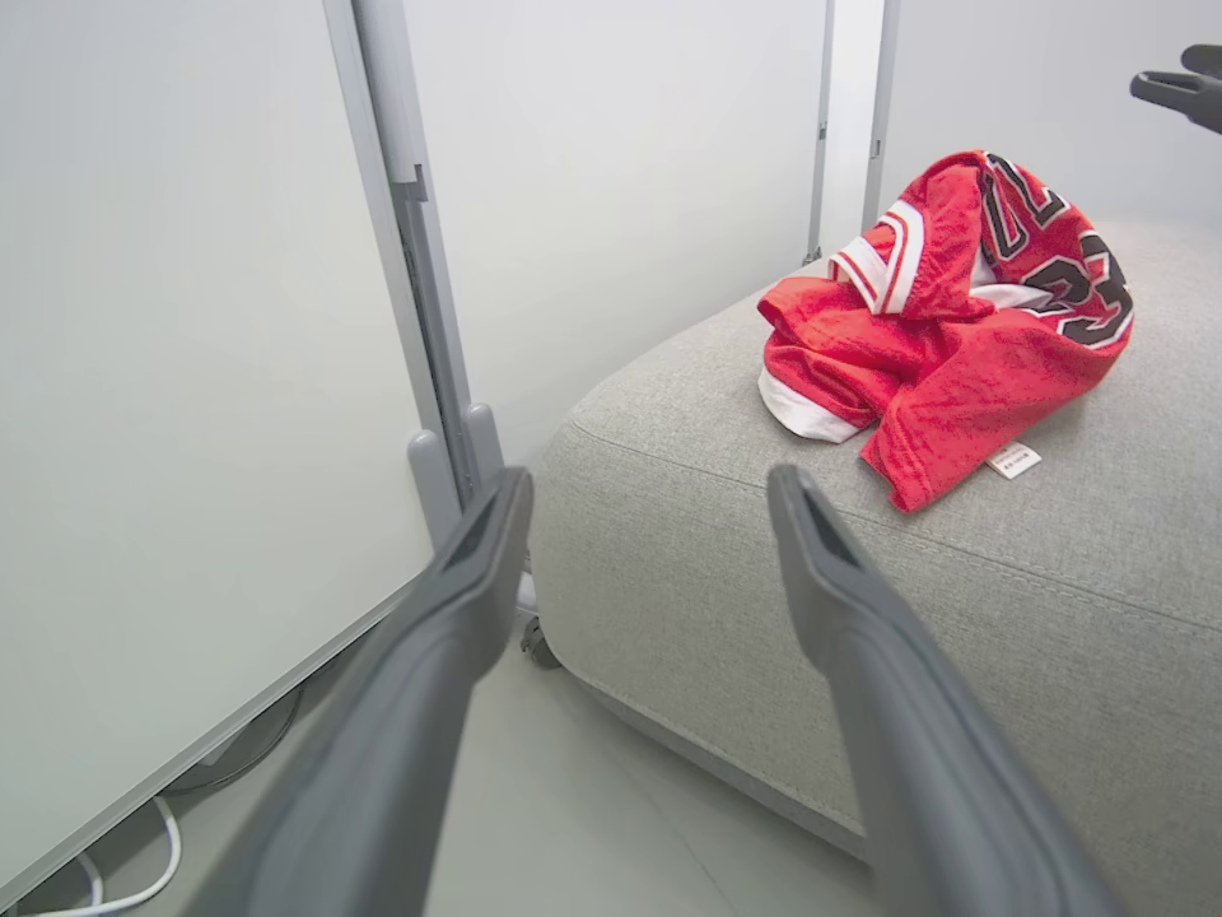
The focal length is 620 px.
- the clothing - width: 21.3 centimetres
- the seat or the grey post in front: the seat
- the clothing camera range: 36.1 centimetres
